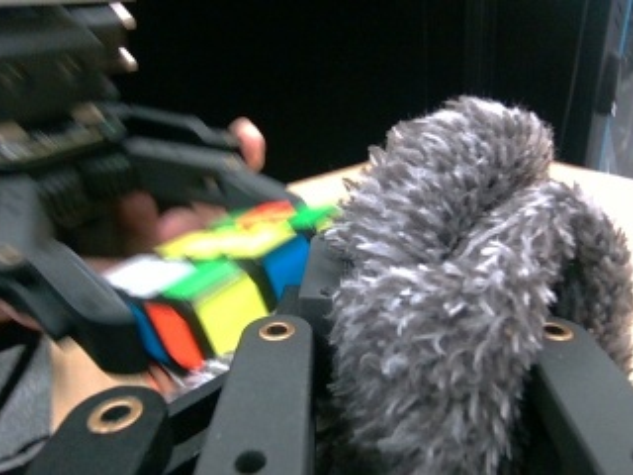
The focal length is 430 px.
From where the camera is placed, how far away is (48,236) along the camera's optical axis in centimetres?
14.1

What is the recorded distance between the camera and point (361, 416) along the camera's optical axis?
68 mm

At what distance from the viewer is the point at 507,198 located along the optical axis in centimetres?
7.4

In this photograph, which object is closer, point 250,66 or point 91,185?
point 91,185

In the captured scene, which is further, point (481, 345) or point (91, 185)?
point (91, 185)

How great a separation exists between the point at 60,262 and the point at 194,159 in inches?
2.62

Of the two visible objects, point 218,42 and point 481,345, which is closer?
point 481,345

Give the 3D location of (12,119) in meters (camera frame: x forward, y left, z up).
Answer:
(0.165, 0.109, 0.043)

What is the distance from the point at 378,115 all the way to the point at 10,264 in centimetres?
132.8

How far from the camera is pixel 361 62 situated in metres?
1.263

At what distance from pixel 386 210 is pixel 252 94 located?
110.5cm

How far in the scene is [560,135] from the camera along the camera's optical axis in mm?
1340

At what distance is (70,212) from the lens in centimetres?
17.3

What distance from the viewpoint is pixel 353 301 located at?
7.0 centimetres

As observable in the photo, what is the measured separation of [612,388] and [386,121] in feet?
4.578

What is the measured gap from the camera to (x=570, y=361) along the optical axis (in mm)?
64

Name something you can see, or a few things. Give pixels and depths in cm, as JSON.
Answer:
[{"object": "cube", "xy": [218, 284], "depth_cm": 9.1}, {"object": "cloth", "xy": [461, 287], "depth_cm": 6.3}]

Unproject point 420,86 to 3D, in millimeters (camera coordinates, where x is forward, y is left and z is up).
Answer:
(1406, -348, 505)
